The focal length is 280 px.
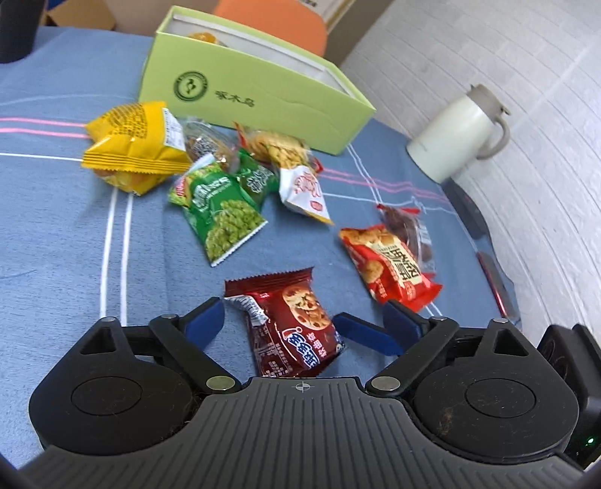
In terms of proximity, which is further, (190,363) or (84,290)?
(84,290)

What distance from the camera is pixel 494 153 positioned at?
0.506 meters

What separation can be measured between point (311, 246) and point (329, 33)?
1117 millimetres

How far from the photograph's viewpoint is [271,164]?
0.885 ft

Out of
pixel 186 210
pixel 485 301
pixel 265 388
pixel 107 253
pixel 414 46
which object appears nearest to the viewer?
pixel 265 388

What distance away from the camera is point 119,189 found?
0.583 feet

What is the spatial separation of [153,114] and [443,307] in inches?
14.57

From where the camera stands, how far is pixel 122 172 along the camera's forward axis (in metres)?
0.150

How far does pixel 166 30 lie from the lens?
24.4 cm

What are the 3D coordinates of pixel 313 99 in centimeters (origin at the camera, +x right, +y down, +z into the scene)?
(0.8, -16.0, 30.0)

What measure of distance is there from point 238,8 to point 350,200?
62.1cm

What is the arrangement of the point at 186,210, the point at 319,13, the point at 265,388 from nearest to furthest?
the point at 265,388
the point at 186,210
the point at 319,13

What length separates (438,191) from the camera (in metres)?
0.592

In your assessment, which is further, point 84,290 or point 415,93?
point 415,93

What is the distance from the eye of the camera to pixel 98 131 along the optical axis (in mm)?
164

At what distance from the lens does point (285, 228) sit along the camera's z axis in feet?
0.834

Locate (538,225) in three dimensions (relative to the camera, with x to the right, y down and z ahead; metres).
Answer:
(0.525, -0.025, 0.473)

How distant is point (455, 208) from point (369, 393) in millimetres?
638

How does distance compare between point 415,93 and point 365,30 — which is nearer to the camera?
point 415,93

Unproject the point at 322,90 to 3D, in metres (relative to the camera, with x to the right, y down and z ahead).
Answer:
(0.019, -0.168, 0.292)

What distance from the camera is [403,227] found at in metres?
0.329

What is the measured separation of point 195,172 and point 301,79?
0.163m

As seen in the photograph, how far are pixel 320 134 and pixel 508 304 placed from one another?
19.48 inches
